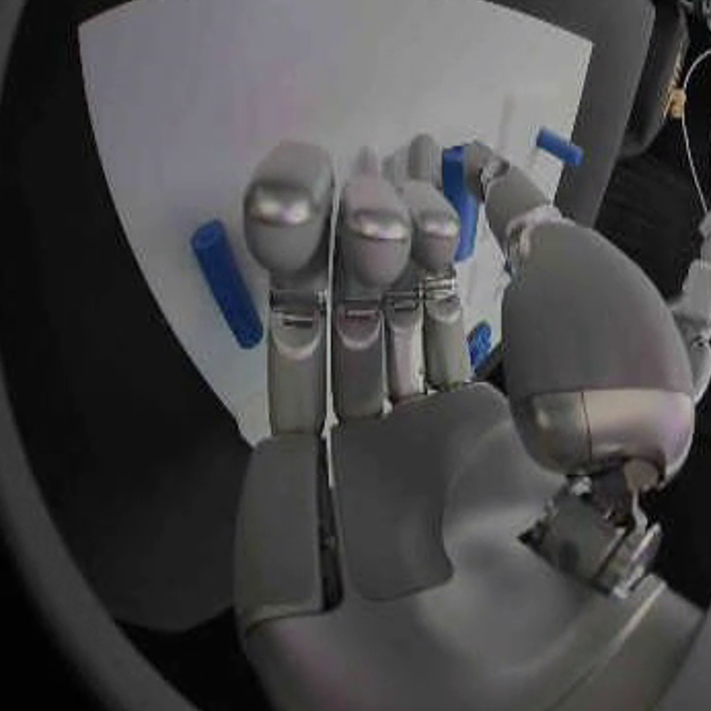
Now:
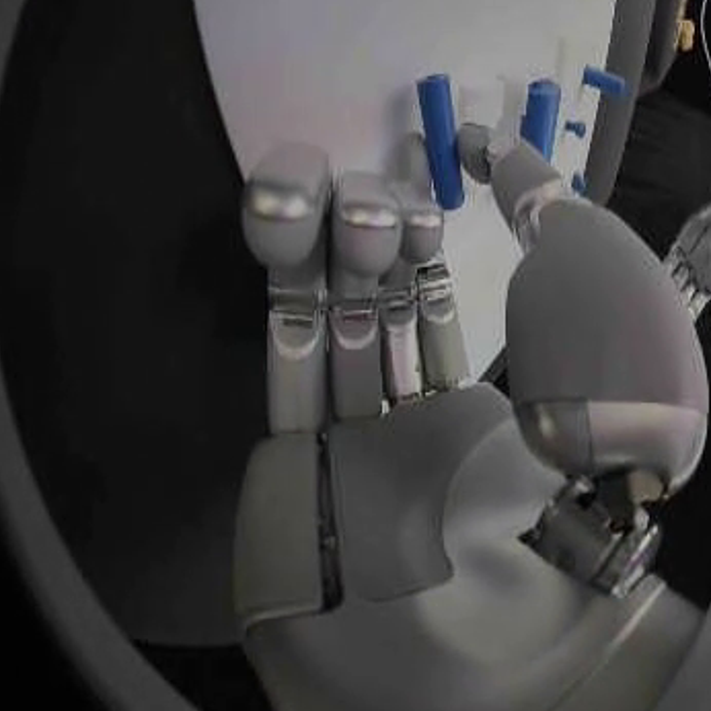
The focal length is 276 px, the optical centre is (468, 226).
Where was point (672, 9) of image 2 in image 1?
[664, 76]
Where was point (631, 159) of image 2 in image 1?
[610, 220]
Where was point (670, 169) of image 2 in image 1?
[648, 235]
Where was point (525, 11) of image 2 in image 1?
[453, 75]
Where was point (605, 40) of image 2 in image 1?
[573, 106]
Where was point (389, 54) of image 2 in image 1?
[257, 132]
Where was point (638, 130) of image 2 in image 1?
[619, 191]
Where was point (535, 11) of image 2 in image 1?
[469, 74]
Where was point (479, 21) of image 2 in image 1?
[382, 89]
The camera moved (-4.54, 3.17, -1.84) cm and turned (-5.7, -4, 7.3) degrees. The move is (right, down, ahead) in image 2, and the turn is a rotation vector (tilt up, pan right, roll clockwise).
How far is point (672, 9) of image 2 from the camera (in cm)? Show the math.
Match in image 1: (664, 76)
Lens distortion: too large to triangulate
Depth by eye ≈ 92.1 cm
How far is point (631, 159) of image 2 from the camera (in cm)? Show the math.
Match in image 1: (610, 220)
Lens distortion: too large to triangulate
Depth by eye ≈ 147.1 cm
